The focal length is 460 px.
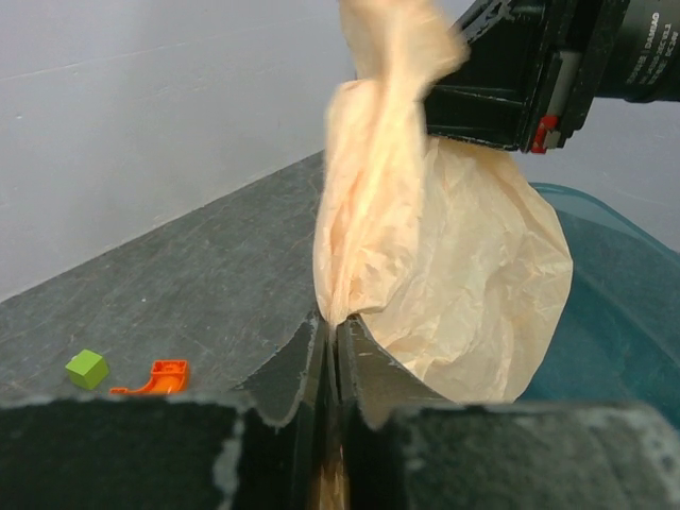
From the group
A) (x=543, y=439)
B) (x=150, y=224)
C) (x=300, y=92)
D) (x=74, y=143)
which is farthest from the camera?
(x=300, y=92)

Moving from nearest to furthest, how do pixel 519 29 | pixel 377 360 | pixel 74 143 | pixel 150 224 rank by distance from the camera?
1. pixel 377 360
2. pixel 519 29
3. pixel 74 143
4. pixel 150 224

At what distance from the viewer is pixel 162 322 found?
0.516 meters

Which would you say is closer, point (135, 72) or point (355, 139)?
point (355, 139)

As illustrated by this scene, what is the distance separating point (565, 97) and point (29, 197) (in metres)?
0.556

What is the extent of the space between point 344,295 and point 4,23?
51.6cm

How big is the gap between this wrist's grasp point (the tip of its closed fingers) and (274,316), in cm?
38.8

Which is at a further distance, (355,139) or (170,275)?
(170,275)

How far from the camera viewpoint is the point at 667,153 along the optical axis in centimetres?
63.1

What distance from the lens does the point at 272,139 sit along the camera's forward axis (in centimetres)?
78.0

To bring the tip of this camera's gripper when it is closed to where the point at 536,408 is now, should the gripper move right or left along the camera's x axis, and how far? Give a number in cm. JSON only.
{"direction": "right", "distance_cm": 1.7}

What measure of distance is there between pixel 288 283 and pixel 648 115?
21.20 inches

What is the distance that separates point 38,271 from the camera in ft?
1.840

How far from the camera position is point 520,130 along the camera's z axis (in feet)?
0.745

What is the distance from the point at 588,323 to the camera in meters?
0.522

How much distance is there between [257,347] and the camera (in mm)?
488

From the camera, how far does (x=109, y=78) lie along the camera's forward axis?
54.1 cm

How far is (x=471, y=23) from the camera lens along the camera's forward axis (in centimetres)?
22.2

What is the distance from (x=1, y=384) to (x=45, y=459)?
532 mm

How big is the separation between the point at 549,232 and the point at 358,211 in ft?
0.485

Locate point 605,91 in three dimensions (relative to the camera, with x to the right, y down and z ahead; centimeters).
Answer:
(12.6, -7.8, 21.8)

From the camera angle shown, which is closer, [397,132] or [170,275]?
[397,132]

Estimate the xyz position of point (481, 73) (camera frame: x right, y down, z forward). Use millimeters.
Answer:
(68, -87, 220)

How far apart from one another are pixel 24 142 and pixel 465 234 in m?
0.504

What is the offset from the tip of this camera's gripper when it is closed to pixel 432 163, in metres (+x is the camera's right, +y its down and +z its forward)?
(0.049, -0.065, 0.082)

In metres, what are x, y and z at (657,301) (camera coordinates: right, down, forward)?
(0.384, 0.056, 0.553)

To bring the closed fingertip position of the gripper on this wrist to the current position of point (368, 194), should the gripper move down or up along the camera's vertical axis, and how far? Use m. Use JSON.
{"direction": "up", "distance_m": 0.037}
